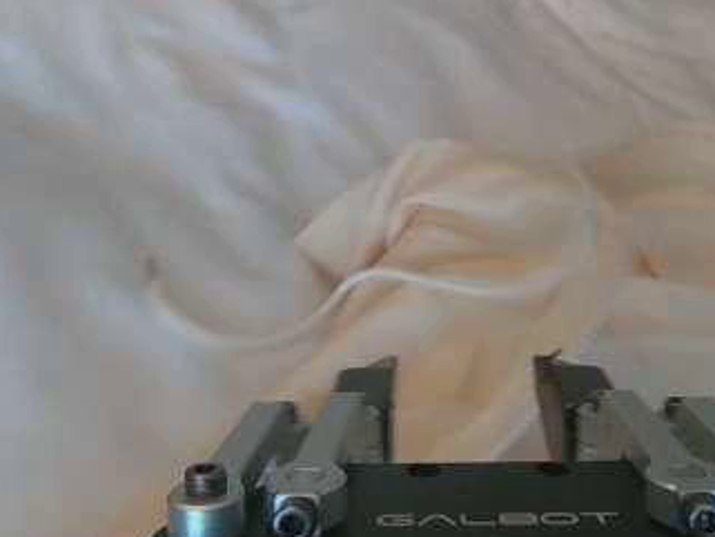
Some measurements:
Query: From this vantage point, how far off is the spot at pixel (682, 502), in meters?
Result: 0.127 meters
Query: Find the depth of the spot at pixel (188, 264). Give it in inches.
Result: 15.8 inches
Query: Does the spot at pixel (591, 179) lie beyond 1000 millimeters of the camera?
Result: no
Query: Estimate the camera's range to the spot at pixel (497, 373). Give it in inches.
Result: 13.6 inches
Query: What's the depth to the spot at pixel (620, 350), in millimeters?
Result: 372 millimeters
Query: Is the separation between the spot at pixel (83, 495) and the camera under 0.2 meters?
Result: no
